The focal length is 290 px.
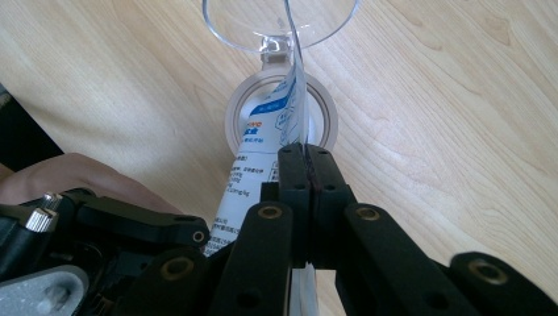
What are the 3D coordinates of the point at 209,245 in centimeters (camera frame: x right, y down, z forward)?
(-3.5, 4.5, 14.6)

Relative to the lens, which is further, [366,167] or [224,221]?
[366,167]

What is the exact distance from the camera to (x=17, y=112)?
283 millimetres

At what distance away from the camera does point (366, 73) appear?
0.296 meters

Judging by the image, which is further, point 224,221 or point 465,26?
point 465,26

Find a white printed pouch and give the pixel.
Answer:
(279, 124)

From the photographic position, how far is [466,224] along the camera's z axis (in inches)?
11.93

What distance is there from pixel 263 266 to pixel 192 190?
0.245 m

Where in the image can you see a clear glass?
(279, 25)

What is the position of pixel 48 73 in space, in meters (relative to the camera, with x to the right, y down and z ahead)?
(-0.225, -0.083, 0.278)

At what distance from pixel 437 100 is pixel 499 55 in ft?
0.279

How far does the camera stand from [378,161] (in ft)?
0.974

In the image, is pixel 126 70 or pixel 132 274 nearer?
pixel 132 274

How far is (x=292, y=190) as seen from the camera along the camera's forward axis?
3.20 inches

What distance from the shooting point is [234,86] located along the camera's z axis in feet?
0.946

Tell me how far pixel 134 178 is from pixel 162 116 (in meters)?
0.067

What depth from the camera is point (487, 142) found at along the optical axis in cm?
30.4

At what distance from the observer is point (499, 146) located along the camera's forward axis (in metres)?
0.305

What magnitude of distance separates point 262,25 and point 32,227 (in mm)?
256

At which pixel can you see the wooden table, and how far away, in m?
(446,132), 0.301 m
